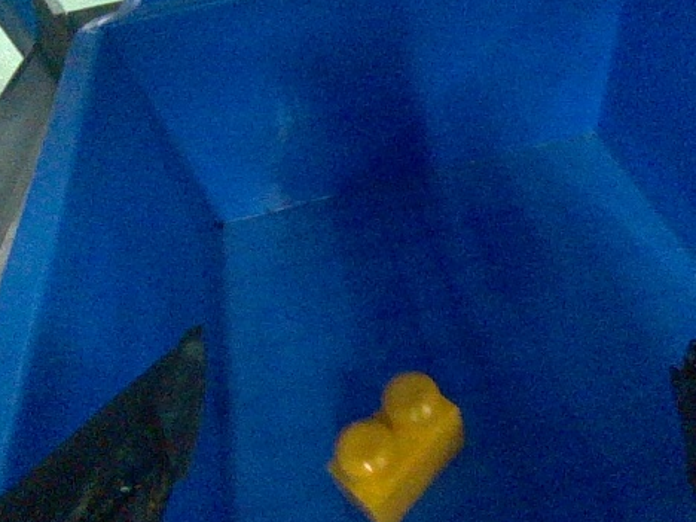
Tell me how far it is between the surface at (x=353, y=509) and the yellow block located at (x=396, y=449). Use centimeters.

~5.6 cm

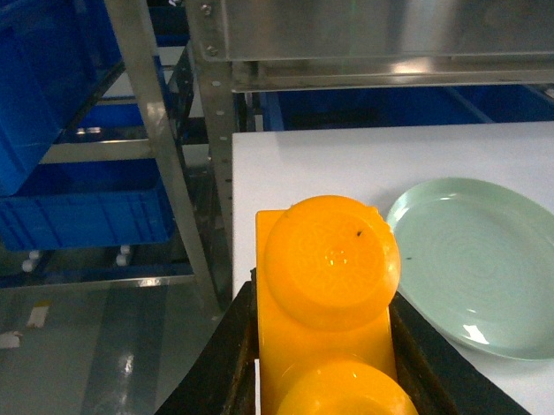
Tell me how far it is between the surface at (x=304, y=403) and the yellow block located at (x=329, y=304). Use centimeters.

~1.8 cm

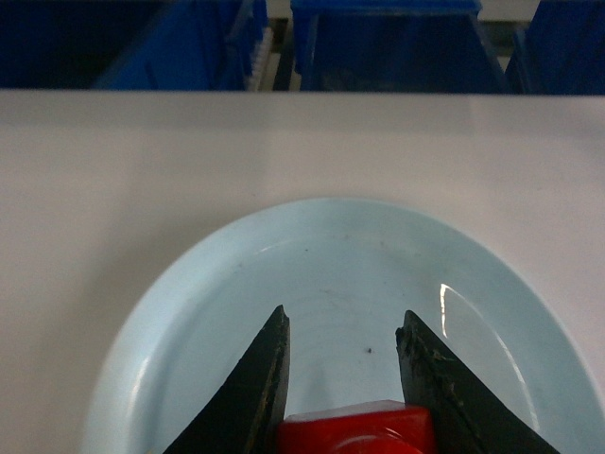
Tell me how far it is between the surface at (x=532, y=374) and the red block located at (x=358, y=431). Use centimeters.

~12.0 cm

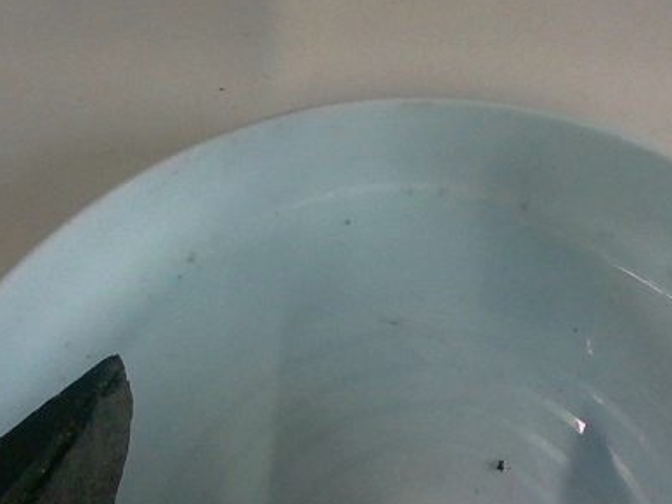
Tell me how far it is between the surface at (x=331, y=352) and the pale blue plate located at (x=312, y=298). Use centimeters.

~1.1 cm

